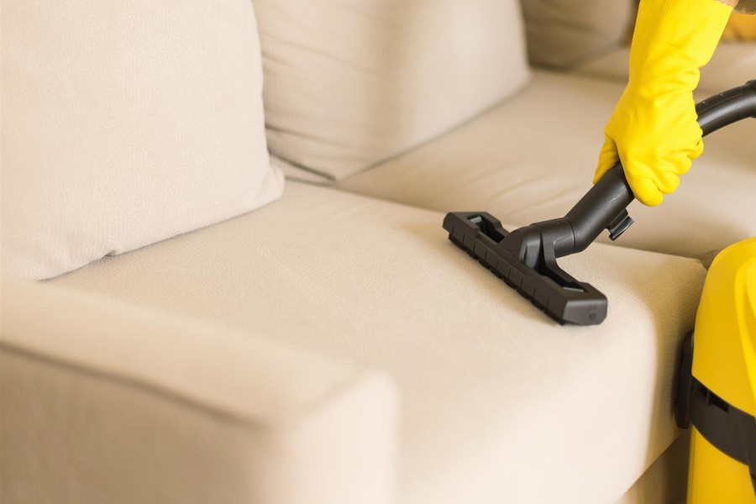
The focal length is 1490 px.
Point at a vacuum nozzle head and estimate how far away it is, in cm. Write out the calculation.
Pixel: (528, 264)
Edge pixels: (454, 212), (605, 317)
Size in pixels = √((605 − 454)² + (317 − 212)²) = 184 px
True size ≈ 21.7 cm
Depth = focal length × true size ÷ size in pixels = 1490 × 21.7 ÷ 184 = 175.7 cm
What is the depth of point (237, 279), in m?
1.723
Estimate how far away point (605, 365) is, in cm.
160.6
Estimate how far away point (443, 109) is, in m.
2.350
